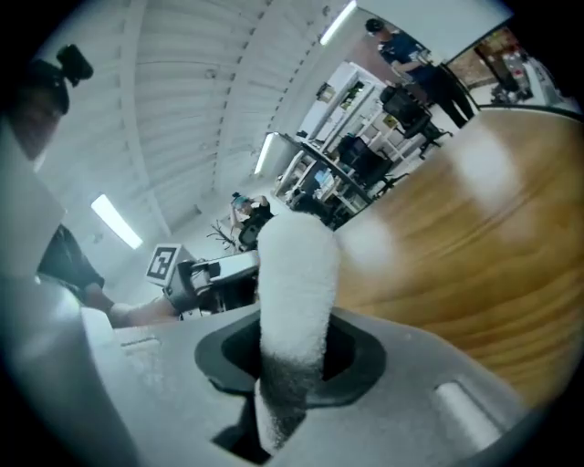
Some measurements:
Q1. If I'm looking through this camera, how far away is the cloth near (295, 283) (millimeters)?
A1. approximately 67mm

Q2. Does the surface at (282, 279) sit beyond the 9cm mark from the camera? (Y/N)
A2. N

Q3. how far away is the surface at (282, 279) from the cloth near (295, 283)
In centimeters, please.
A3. approximately 0.7cm

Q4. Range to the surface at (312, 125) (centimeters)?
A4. approximately 392.7cm

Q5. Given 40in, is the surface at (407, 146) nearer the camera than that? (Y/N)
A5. N

